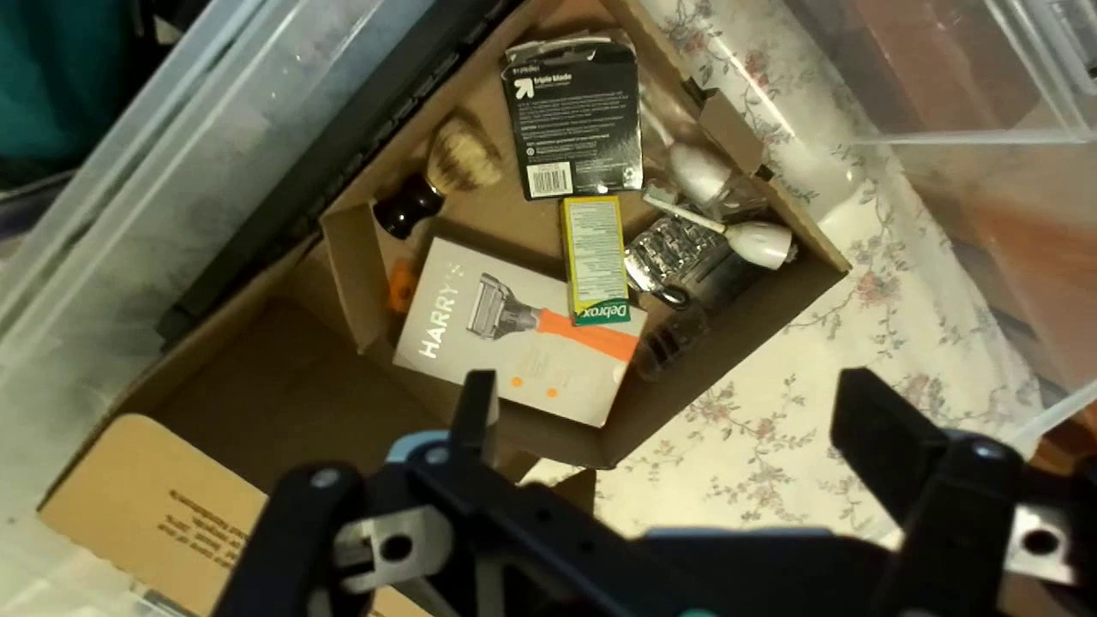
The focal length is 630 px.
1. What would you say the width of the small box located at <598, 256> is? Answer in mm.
Around 46 mm, I'd say.
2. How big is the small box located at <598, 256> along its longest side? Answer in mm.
Best guess, 103 mm.
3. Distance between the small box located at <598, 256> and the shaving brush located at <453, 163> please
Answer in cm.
approx 13.3 cm
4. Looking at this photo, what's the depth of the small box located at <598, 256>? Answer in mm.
Roughly 501 mm from the viewpoint.
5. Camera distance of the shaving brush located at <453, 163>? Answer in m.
0.476 m, roughly.
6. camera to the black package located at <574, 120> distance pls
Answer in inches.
I'd estimate 18.7 in.
